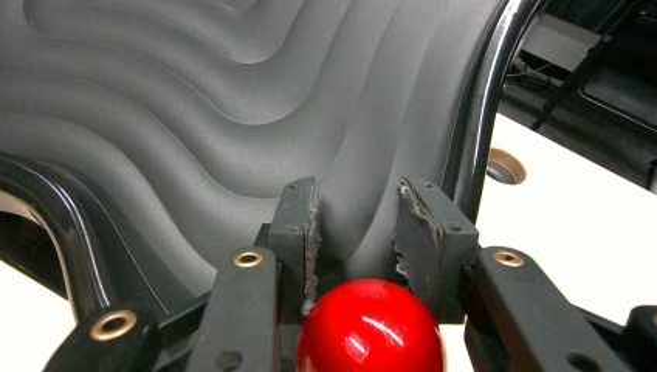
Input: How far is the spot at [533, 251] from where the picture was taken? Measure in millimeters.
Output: roughly 265 mm
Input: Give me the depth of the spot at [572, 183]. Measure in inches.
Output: roughly 12.8 in
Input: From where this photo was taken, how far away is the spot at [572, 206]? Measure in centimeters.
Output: roughly 30.4 cm
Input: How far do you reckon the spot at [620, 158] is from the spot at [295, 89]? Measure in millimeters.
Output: roughly 1710 mm
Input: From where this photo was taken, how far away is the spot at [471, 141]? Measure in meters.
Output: roughly 0.130 m
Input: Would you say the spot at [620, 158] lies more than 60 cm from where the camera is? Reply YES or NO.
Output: YES
